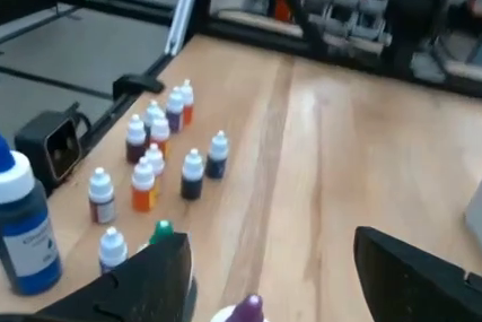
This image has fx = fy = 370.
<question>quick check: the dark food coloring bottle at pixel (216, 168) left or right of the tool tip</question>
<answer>left</answer>
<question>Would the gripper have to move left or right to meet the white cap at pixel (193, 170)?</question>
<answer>left</answer>
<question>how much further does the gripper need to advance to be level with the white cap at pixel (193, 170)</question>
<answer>196 millimeters</answer>
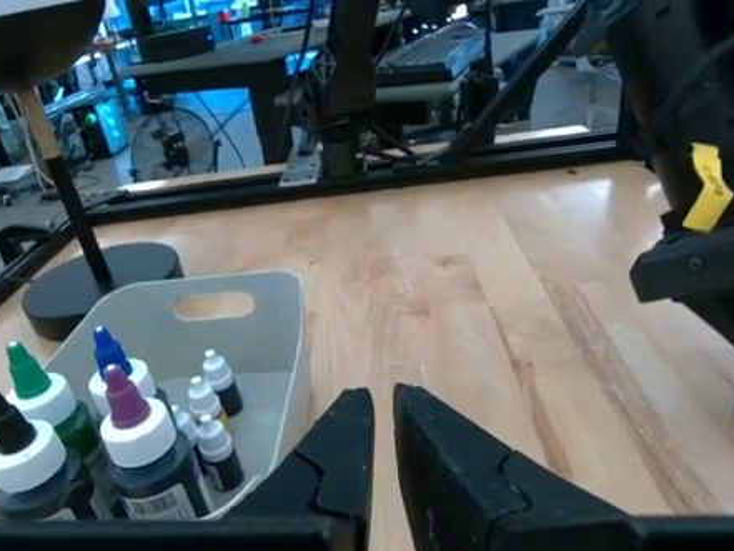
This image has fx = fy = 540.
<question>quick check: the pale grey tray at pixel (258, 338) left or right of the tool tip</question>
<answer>left</answer>
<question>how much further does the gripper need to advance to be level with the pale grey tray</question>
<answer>251 millimeters</answer>
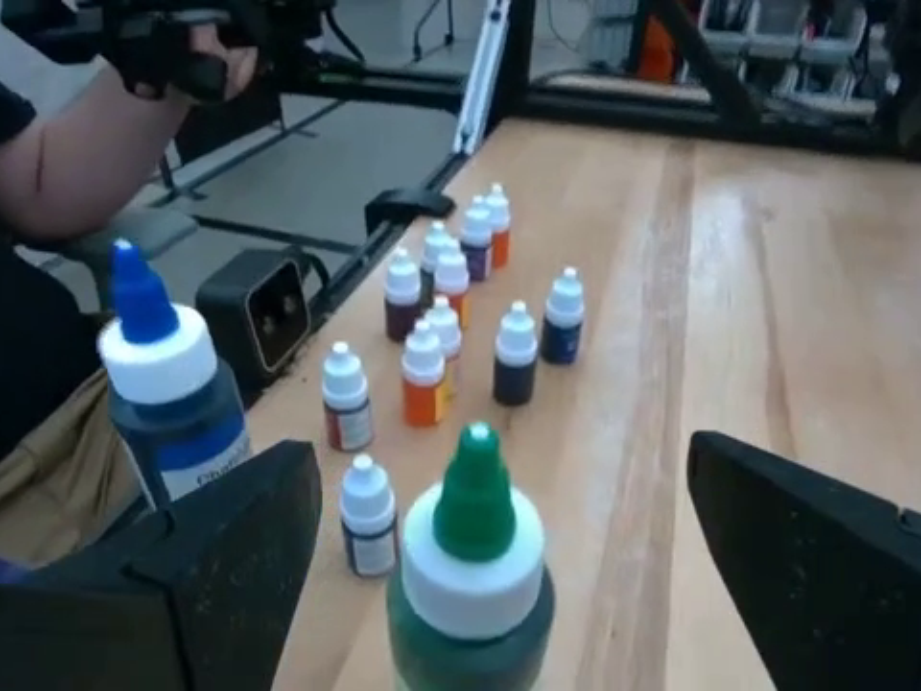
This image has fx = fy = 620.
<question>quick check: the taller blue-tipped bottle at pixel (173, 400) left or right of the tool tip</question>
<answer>left</answer>
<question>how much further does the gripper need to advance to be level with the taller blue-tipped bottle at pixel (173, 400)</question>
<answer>53 millimeters</answer>
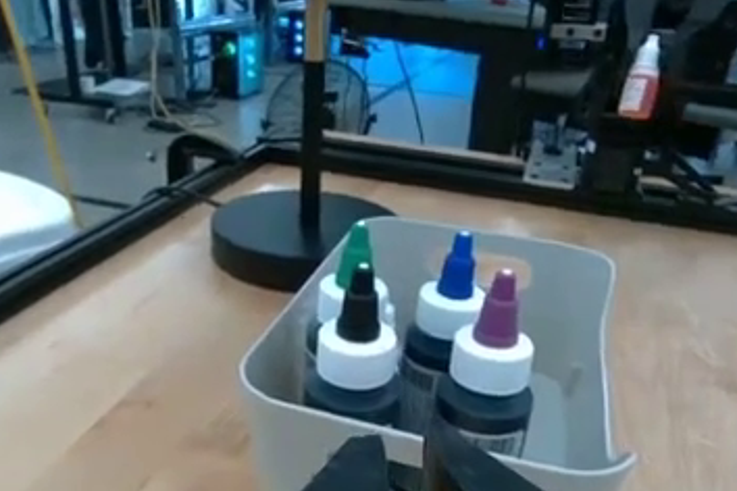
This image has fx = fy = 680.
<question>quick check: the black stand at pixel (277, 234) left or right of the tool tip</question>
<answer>left</answer>
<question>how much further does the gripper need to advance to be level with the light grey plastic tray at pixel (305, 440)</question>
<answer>108 millimeters</answer>
